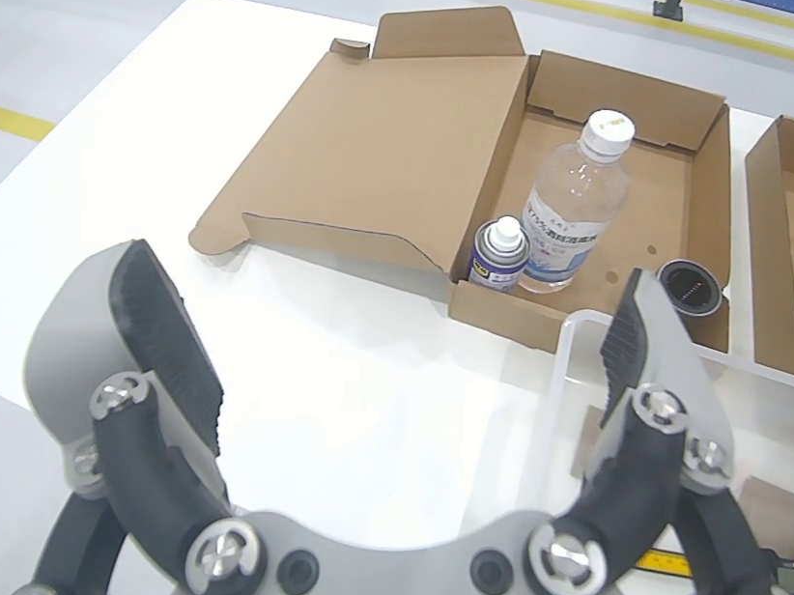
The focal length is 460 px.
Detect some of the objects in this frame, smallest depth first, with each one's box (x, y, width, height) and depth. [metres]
yellow tape measure: [636, 549, 56, 29], 0.316 m
clear plastic bottle: [519, 110, 116, 184], 0.321 m
small spray can: [468, 215, 61, 77], 0.340 m
black round container: [658, 259, 65, 58], 0.364 m
open cardboard box: [190, 7, 540, 345], 0.472 m

